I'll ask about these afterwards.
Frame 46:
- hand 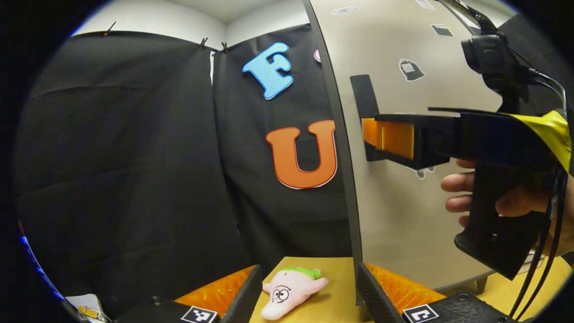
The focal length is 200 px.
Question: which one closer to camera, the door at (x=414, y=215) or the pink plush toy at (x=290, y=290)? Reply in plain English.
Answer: Comparing the door at (x=414, y=215) and the pink plush toy at (x=290, y=290), the smaller distance from the camera belongs to the door.

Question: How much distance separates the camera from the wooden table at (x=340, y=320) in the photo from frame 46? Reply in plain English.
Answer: From the look of it, the wooden table at (x=340, y=320) in the photo from frame 46 is 0.334 metres from the camera.

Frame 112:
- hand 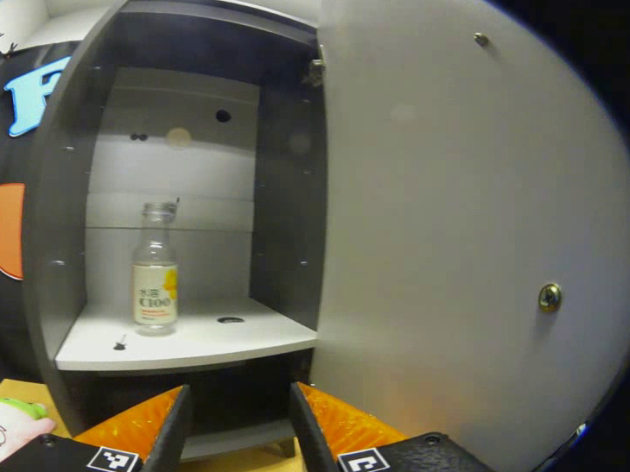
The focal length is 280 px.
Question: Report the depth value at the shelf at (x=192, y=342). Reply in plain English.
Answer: The shelf at (x=192, y=342) has a depth from the camera of 0.305 metres.

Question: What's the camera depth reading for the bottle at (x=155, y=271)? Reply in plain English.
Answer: Seen from the camera, the bottle at (x=155, y=271) lies at a depth of 0.298 metres.

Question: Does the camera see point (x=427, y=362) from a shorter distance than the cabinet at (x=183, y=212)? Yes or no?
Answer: yes

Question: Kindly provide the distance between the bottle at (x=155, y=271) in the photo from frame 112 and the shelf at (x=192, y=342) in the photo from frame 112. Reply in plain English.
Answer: Going straight from the bottle at (x=155, y=271) in the photo from frame 112 to the shelf at (x=192, y=342) in the photo from frame 112 covers 0.117 metres.

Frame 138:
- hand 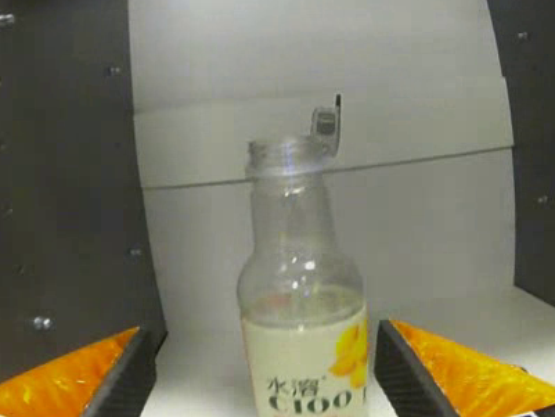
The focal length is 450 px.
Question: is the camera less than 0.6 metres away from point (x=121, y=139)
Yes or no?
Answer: yes

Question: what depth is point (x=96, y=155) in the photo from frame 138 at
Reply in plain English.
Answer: Point (x=96, y=155) in the photo from frame 138 appears at a camera distance of 0.298 metres.

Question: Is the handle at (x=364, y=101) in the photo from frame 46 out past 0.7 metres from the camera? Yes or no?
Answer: no

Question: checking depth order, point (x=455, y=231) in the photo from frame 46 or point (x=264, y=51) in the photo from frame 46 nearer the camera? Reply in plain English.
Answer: The nearer to the camera, of point (x=455, y=231) in the photo from frame 46 and point (x=264, y=51) in the photo from frame 46, is point (x=455, y=231) in the photo from frame 46.

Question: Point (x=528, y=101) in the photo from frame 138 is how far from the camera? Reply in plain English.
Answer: Point (x=528, y=101) in the photo from frame 138 sits 0.341 metres from the camera.

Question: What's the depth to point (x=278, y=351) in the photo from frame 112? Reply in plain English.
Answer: The scene depth at point (x=278, y=351) in the photo from frame 112 is 0.340 metres.

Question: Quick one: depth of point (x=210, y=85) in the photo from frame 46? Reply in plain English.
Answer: Relative to the camera, point (x=210, y=85) in the photo from frame 46 sits at a depth of 0.839 metres.

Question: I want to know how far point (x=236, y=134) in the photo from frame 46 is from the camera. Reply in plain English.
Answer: From where the picture was taken, point (x=236, y=134) in the photo from frame 46 is about 0.878 metres away.

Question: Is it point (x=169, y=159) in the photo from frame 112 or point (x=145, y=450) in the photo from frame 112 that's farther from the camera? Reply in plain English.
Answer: Of point (x=169, y=159) in the photo from frame 112 and point (x=145, y=450) in the photo from frame 112, the more remote from the camera is point (x=169, y=159) in the photo from frame 112.

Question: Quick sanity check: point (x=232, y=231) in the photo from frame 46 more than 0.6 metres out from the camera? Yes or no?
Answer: yes

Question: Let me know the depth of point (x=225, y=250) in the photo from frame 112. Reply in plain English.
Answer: Along the camera's viewing axis, point (x=225, y=250) in the photo from frame 112 is 0.569 metres out.

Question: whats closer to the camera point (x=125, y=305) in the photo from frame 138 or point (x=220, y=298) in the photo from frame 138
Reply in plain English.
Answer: Of point (x=125, y=305) in the photo from frame 138 and point (x=220, y=298) in the photo from frame 138, the camera is closer to point (x=125, y=305) in the photo from frame 138.

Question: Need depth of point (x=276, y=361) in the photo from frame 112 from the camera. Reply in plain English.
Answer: Point (x=276, y=361) in the photo from frame 112 sits 0.465 metres from the camera.

